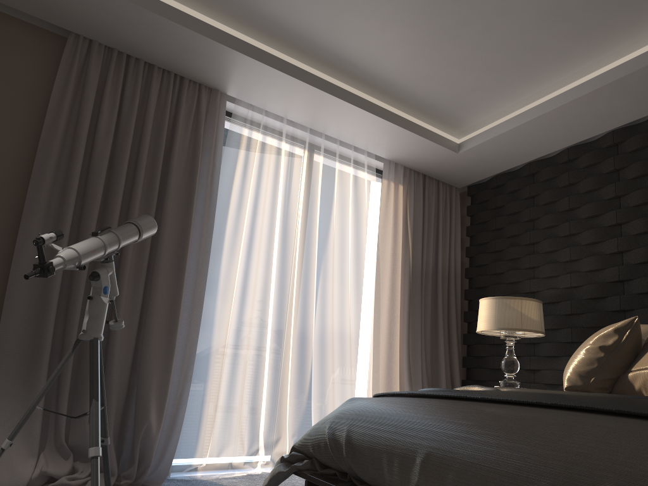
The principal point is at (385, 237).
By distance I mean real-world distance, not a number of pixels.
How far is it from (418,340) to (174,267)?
2131 mm

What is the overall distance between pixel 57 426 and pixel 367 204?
2.69 m

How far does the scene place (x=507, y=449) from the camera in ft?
4.81

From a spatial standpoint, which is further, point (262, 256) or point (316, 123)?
point (316, 123)

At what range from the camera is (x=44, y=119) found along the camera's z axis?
10.4ft

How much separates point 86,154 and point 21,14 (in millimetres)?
851

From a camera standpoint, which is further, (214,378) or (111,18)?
(214,378)

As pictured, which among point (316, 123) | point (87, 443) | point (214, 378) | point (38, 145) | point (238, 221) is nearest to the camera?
point (87, 443)

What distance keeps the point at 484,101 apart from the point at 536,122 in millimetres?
411

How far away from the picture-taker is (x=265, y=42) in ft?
11.6

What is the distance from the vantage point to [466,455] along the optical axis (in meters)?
1.56

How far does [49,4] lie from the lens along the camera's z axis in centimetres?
302

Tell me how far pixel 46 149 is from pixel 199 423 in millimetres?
1822

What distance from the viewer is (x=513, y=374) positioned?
375 cm

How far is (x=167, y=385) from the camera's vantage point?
317 centimetres

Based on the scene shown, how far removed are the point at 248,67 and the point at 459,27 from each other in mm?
1331

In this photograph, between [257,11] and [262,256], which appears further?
[262,256]

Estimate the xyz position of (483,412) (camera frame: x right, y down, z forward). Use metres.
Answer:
(0.30, 0.54, 1.71)

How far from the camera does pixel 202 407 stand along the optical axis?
347 cm

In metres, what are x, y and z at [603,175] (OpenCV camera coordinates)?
(1.58, -0.45, 4.02)

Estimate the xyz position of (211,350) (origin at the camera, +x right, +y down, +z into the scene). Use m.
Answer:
(-1.11, 0.72, 3.56)

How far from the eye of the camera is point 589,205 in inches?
160

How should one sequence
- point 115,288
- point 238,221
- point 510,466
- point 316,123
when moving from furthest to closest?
1. point 316,123
2. point 238,221
3. point 115,288
4. point 510,466
